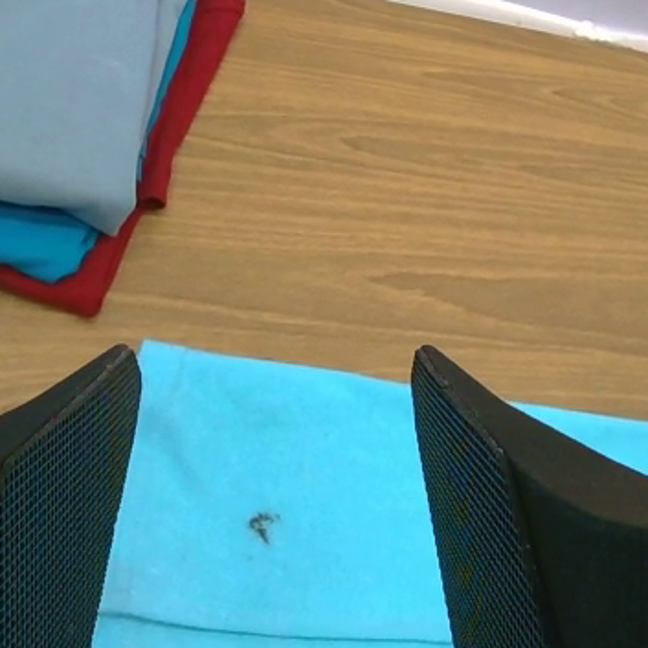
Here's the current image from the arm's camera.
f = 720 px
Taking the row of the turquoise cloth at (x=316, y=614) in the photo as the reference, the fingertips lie above it.
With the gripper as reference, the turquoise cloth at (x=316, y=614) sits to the right.
